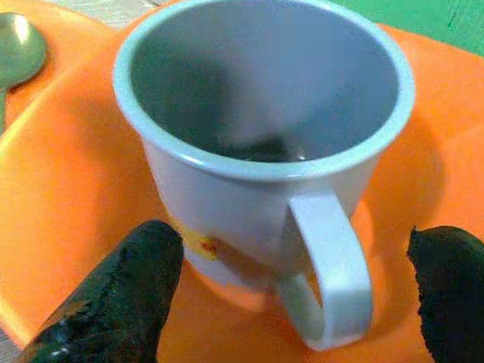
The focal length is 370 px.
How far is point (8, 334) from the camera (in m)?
0.095
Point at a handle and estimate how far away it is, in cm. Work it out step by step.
Pixel: (339, 322)
Edges: (302, 196), (339, 346)
Apparent size = sqrt((339 - 302)^2 + (346 - 196)^2) = 154 px
Actual size: about 3.7 cm
Depth = focal length * actual size / apparent size = 370 * 3.7 / 154 = 8.9 cm
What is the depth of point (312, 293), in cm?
12.5
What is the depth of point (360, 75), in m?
0.124
